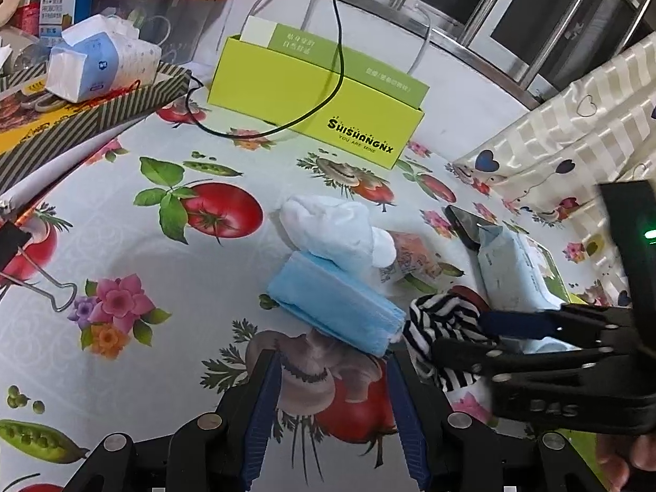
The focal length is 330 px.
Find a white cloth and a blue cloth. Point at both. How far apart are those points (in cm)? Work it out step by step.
White cloth: pixel (331, 228), depth ≈ 20.0 cm
Blue cloth: pixel (310, 285), depth ≈ 19.1 cm
Gap across the image ≈ 3.7 cm
Depth gap = 20.0 - 19.1 = 0.9 cm
Straight-line distance = √(gap across the image² + depth gap²) = √(3.7² + 0.9²) = 3.8 cm
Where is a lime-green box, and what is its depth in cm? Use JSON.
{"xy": [275, 87], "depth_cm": 34.8}
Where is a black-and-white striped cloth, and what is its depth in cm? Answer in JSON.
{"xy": [448, 316], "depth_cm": 21.3}
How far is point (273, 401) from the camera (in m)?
0.101
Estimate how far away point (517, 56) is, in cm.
46.9
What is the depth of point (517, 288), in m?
0.266
